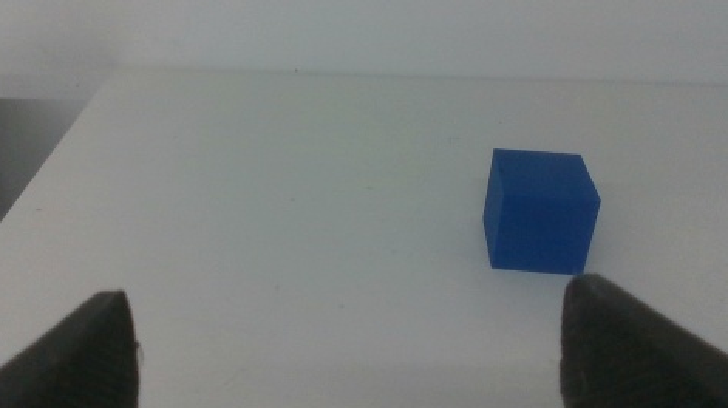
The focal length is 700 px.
The blue cube @ (543,200), left or right of the fingertips, and how much? Report lengths in cm.
10.6 cm to the right, roughly.
what's the forward distance to the blue cube @ (543,200) from the fingertips along the approach axis
Report lengths in cm.
That'd be 23.0 cm.
